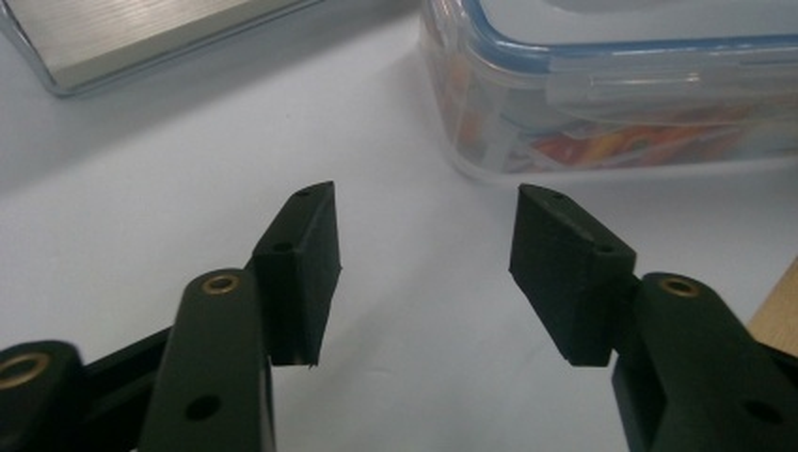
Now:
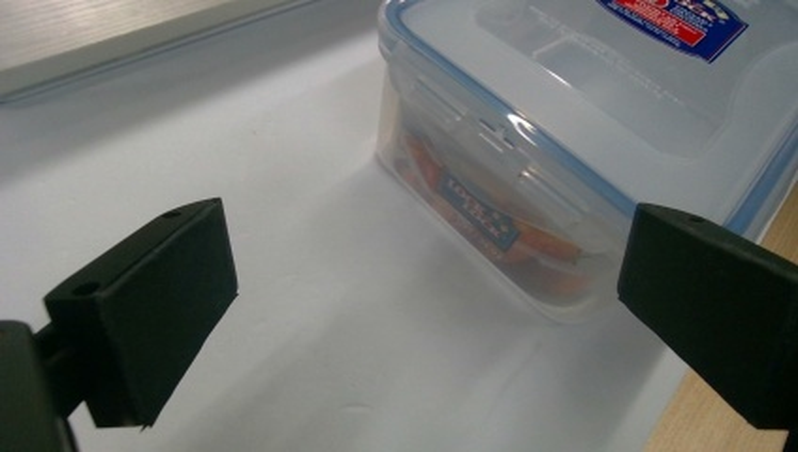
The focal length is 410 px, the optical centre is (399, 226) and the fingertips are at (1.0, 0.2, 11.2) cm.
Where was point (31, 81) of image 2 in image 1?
[94, 75]
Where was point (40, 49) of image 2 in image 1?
[102, 46]
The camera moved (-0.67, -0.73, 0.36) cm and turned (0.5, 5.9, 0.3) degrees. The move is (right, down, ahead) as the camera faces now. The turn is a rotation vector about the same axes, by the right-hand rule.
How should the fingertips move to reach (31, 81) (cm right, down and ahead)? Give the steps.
Same point in image 1: (94, 75)
Lens distortion: small, but there's too little parallax to triangulate reliably
Depth by eye: about 16.9 cm
Right of the camera = (x - centre x) * depth / focal length = (31 - 399) * 16.9 / 410 = -15.2 cm
Down from the camera = (y - centre y) * depth / focal length = (81 - 226) * 16.9 / 410 = -6.0 cm
From the fingertips = (right, down, depth) - fingertips = (-15.2, -6.0, 16.9) - (1.0, 0.2, 11.2) = (-16.2, -6.2, 5.7) cm
If I closed now, would that point be between the fingertips? no
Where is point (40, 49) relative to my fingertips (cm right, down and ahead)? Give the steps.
Same point in image 1: (102, 46)
Lens distortion: small, but there's too little parallax to triangulate reliably
Depth by eye: about 16.9 cm
Right of the camera = (x - centre x) * depth / focal length = (40 - 399) * 16.9 / 410 = -14.8 cm
Down from the camera = (y - centre y) * depth / focal length = (49 - 226) * 16.9 / 410 = -7.3 cm
From the fingertips = (right, down, depth) - fingertips = (-14.8, -7.3, 16.9) - (1.0, 0.2, 11.2) = (-15.8, -7.5, 5.7) cm
If I closed now, would that point be between the fingertips? no
